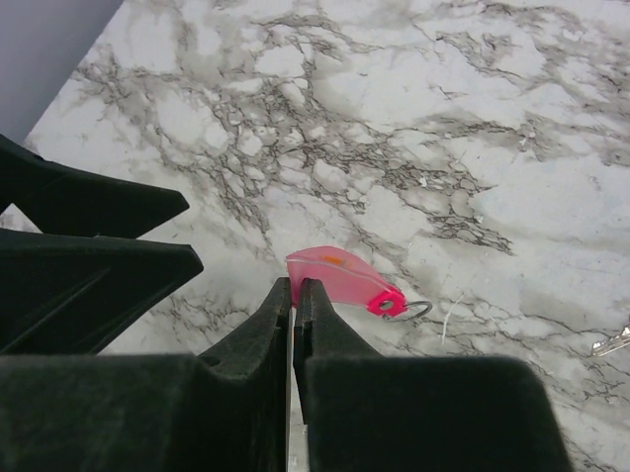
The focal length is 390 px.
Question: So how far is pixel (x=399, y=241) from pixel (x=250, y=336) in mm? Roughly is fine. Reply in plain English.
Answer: From pixel (x=399, y=241) to pixel (x=250, y=336) it is 250 millimeters.

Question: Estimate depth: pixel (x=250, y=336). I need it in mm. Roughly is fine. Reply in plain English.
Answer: The camera's distance to pixel (x=250, y=336) comes out to 90 millimeters.

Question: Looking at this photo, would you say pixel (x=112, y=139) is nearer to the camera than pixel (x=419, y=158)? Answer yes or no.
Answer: no

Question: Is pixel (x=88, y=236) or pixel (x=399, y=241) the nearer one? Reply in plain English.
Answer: Weighing pixel (x=88, y=236) against pixel (x=399, y=241) for camera distance, the nearer is pixel (x=88, y=236).

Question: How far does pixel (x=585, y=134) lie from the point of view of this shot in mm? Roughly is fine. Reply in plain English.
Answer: Looking through the camera, pixel (x=585, y=134) is about 307 millimeters away.

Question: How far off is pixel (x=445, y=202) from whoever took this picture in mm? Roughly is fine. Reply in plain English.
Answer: From where the picture was taken, pixel (x=445, y=202) is about 322 millimeters away.

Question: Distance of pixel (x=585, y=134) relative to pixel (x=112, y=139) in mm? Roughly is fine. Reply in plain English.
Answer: distance from pixel (x=112, y=139) to pixel (x=585, y=134) is roughly 470 millimeters

